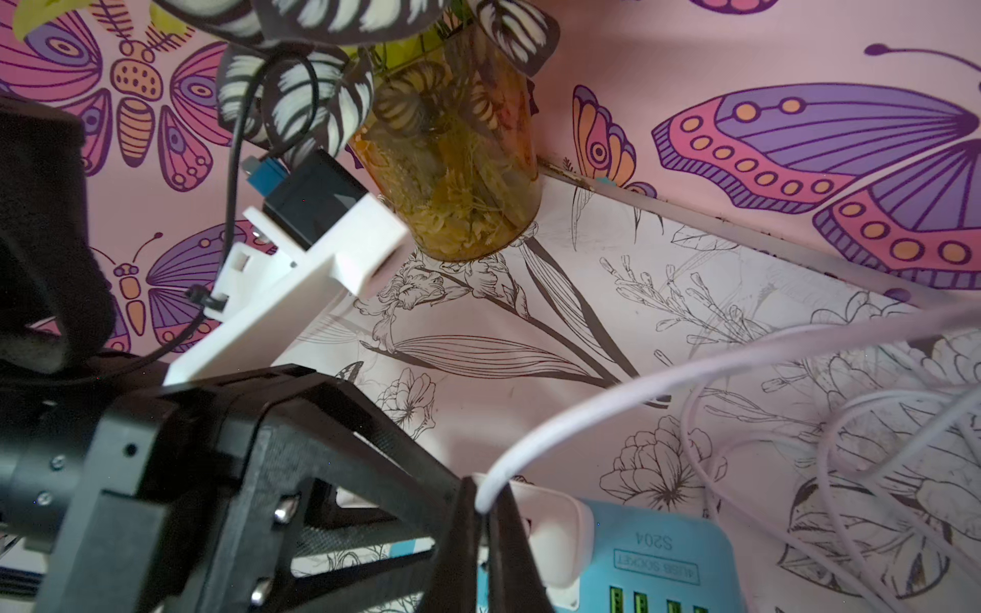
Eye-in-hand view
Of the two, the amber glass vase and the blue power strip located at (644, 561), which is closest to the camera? Of the amber glass vase and the blue power strip located at (644, 561), the lower depth value goes to the blue power strip.
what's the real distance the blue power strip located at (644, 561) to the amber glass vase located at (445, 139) The distance from the blue power strip located at (644, 561) to the amber glass vase located at (445, 139) is 0.255 metres.
